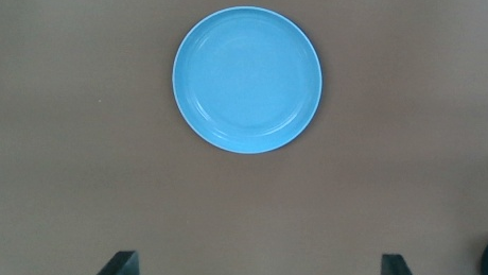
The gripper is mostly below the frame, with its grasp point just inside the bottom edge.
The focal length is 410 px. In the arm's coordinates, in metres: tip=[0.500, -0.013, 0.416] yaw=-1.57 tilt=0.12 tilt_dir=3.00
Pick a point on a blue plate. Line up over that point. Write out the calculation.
Blue plate: at (247, 72)
Where the gripper would land: (285, 86)
Offset right in the image ≈ -0.052 m
Offset up in the image ≈ 0.019 m
Image right, in the arm's axes = (cos(yaw), sin(yaw)) = (cos(-1.57), sin(-1.57)) = (0.001, -1.000)
Image up, in the arm's axes = (-sin(yaw), cos(yaw)) = (1.000, 0.001)
Move = offset right · image right + offset up · image up = -0.052 · (0.001, -1.000) + 0.019 · (1.000, 0.001) = (0.019, 0.052) m
Goal = tip + move = (0.500, -0.013) + (0.019, 0.052) = (0.519, 0.039) m
Length of the move = √(0.019² + 0.052²) = 0.055 m
Lined up before the move (within 0.02 m)? 0.055 ≥ 0.02, so no
